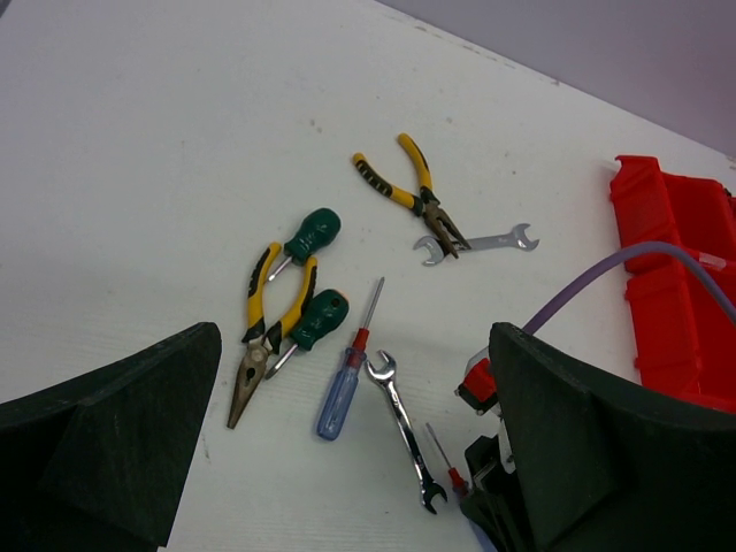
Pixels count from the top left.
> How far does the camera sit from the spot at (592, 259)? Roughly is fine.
About 0.57 meters.
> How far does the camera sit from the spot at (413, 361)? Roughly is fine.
About 0.43 meters.
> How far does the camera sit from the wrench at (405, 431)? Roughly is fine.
About 0.40 meters.
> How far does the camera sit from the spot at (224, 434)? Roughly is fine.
About 0.35 meters.
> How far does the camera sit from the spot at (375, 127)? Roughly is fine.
About 0.52 meters.
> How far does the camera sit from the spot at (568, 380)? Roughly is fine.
About 0.09 meters.
